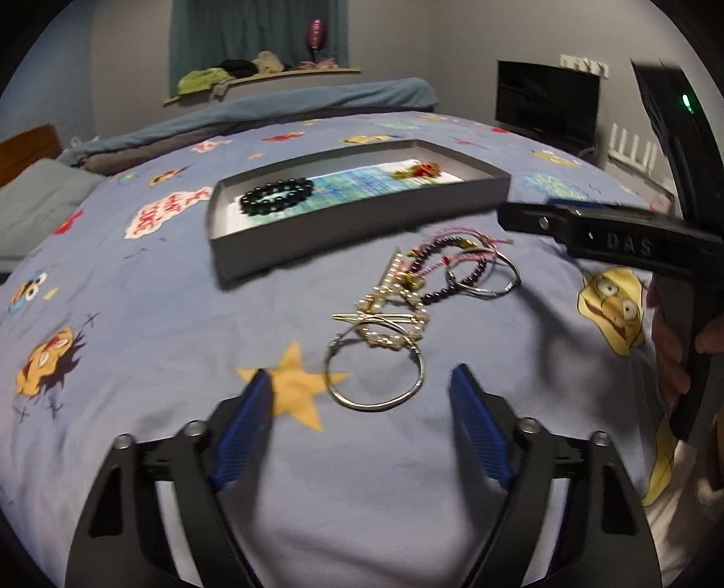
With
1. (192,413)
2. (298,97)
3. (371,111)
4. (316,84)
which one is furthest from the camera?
(316,84)

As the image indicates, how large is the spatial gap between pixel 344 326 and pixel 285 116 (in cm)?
115.2

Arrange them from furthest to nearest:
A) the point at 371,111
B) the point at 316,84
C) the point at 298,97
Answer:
the point at 316,84 > the point at 371,111 > the point at 298,97

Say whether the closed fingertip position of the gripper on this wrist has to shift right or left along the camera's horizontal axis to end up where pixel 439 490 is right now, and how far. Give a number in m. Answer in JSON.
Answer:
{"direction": "right", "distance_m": 0.031}

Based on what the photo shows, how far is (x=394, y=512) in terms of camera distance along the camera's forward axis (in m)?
0.082

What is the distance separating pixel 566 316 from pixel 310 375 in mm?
160

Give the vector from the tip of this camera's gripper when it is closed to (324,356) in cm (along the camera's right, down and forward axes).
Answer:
(-1.9, -0.5, 0.8)

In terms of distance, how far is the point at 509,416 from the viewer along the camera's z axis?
0.076 m

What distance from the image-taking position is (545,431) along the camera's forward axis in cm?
6.4

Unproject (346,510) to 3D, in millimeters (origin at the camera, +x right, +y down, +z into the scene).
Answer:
(-6, 81, 84)

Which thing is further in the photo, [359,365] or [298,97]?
[298,97]

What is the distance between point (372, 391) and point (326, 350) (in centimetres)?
3.2

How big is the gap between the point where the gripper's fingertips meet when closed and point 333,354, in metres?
0.018

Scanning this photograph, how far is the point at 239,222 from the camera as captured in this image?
267 millimetres

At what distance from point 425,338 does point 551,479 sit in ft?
0.329

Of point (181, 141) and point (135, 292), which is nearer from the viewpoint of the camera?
point (135, 292)

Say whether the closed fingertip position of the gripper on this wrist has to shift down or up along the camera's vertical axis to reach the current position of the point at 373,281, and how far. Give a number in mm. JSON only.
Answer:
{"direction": "up", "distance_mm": 46}

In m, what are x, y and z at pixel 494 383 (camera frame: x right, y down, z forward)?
(0.064, 0.041, 0.119)

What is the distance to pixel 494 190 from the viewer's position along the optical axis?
245 mm

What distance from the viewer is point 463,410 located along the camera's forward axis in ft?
0.319

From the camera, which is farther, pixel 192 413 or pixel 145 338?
pixel 145 338

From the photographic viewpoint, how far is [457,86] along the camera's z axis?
1.662 m

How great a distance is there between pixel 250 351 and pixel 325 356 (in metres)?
0.041

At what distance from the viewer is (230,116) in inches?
33.84

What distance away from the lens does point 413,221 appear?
228 mm

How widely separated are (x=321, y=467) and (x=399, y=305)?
98mm

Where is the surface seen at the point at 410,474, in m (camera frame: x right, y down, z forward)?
(0.019, 0.070, 0.094)
